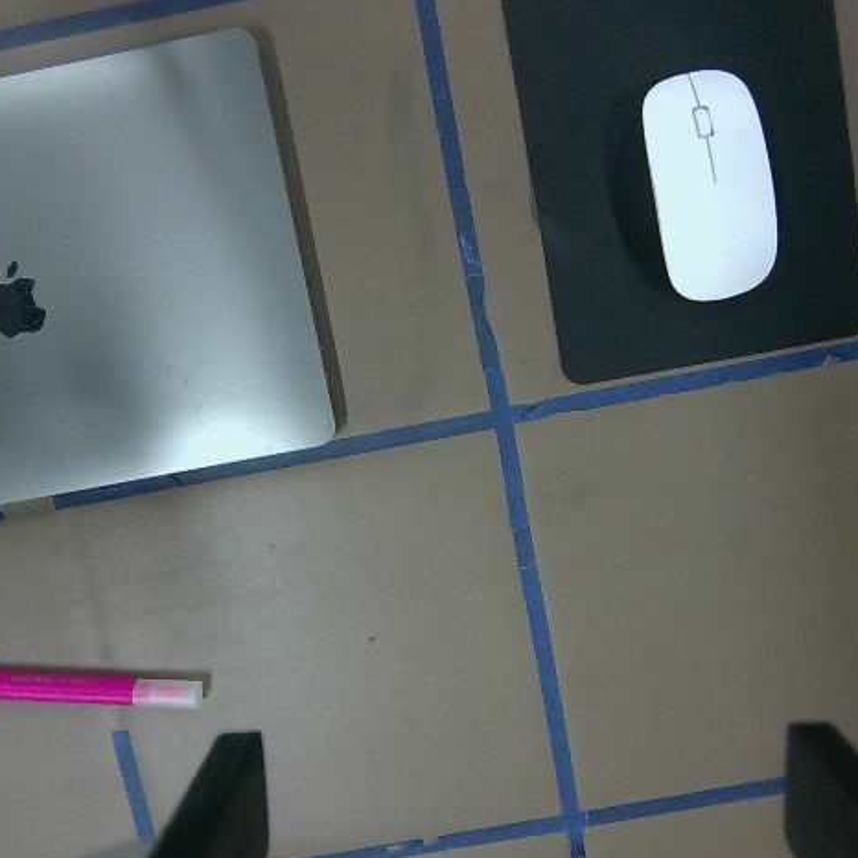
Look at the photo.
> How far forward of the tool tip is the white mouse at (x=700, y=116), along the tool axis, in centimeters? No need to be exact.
For the fingertips to be even with the white mouse at (x=700, y=116), the arm must advance 28cm.
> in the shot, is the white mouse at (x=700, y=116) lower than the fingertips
No.
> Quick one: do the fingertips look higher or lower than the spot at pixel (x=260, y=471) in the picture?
In the picture, the fingertips appear lower than the spot at pixel (x=260, y=471).
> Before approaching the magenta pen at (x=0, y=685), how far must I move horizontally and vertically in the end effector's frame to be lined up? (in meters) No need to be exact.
To line the gripper up with the magenta pen at (x=0, y=685) in its own frame, it should move 0.27m to the left and 0.12m down.
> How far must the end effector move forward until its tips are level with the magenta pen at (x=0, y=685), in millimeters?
Moving straight along its axis, the tool tip reaches the level of the magenta pen at (x=0, y=685) after 306mm.
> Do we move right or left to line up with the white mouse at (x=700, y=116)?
Relative to my fingers, the white mouse at (x=700, y=116) is on my right.
